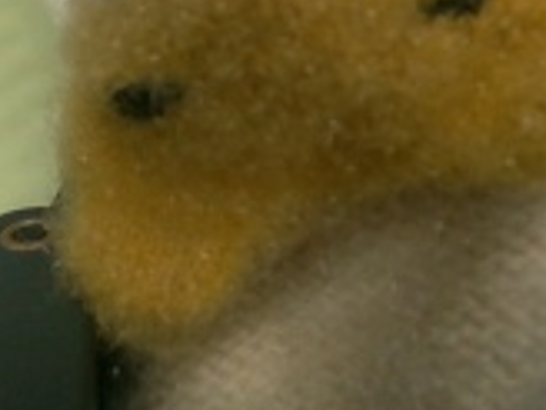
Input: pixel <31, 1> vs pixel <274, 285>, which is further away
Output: pixel <31, 1>
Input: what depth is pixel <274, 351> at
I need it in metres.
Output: about 0.069 m
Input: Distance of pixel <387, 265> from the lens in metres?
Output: about 0.066 m
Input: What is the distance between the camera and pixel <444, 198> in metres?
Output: about 0.063 m
